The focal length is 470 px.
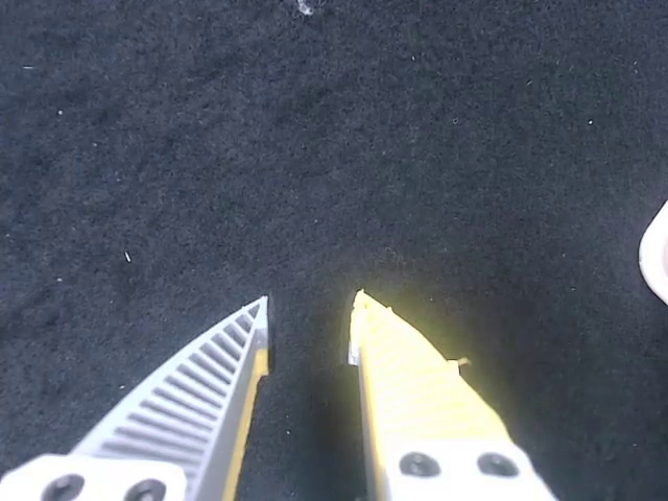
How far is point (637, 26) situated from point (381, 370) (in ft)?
0.684

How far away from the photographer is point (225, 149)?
175mm

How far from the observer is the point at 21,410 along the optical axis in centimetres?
15.2

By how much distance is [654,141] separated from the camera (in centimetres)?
20.4

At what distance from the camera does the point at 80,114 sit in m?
0.169

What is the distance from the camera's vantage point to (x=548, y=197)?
192 mm

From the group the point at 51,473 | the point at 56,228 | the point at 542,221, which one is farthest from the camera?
the point at 542,221

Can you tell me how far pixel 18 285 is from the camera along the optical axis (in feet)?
0.516

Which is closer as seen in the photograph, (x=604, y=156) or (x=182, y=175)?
(x=182, y=175)

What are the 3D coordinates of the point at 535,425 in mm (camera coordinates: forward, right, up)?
(177, 80, -67)

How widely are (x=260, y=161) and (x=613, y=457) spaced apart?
174mm

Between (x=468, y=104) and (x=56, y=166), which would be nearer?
(x=56, y=166)

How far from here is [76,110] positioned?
0.553ft

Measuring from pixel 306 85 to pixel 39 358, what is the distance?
0.439ft

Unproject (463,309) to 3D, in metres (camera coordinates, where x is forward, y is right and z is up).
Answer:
(0.180, 0.054, -0.025)

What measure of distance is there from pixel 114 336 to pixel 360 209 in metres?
0.097

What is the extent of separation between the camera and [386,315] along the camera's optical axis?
127mm

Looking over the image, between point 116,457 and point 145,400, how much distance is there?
0.053 feet

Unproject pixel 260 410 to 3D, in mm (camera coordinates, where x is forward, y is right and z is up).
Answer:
(163, -21, -57)

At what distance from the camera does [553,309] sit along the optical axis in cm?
18.5

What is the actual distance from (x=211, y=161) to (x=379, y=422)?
0.117m

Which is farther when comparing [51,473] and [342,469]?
[342,469]

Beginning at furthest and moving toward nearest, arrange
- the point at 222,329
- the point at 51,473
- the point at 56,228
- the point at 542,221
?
the point at 542,221 > the point at 56,228 > the point at 222,329 > the point at 51,473
